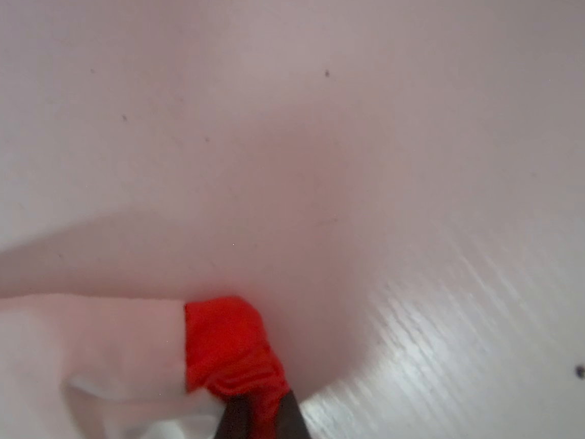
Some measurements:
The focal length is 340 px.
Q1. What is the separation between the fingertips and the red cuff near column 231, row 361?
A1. about 2.2 cm

